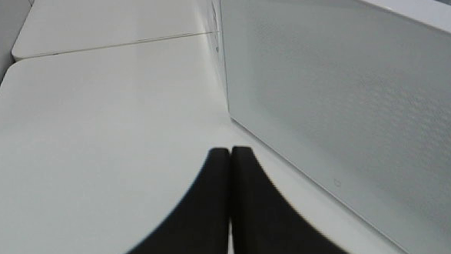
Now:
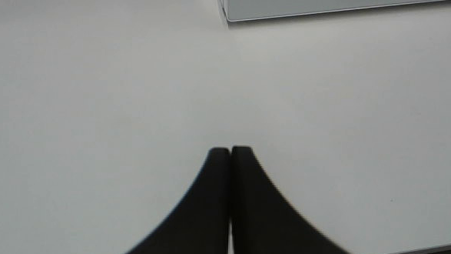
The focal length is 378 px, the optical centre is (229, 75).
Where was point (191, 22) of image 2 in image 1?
[200, 120]
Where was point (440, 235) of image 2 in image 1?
out of view
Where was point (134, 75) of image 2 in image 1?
[143, 187]
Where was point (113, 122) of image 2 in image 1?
[122, 247]
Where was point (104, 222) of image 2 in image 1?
out of view
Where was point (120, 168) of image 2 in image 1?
out of view
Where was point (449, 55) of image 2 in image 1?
out of view
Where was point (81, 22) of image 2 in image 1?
[87, 128]
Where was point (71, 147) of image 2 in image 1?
out of view
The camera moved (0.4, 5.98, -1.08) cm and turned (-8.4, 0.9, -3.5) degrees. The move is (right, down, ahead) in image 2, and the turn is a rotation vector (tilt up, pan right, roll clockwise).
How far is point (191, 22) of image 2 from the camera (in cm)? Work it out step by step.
Match in image 1: (200, 120)
Lens distortion: small
Without the rotation = (200, 120) rotated by (8.4, -0.9, 3.5) degrees = (193, 62)
Shift in y = 62 - 22 = 40 px
Pixels from centre = 62 - 75 = -13 px
Depth = (focal length * move down - pixels from centre * move ahead) / shift = (378 * 5.98 - (-13) * (-1.08)) / 40 = (2260.44 - 14.04) / 40 = 2246.4 / 40 = 56.2 cm
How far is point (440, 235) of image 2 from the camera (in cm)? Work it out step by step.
Match in image 1: out of view, so can't triangulate
Depth: about 35.3 cm
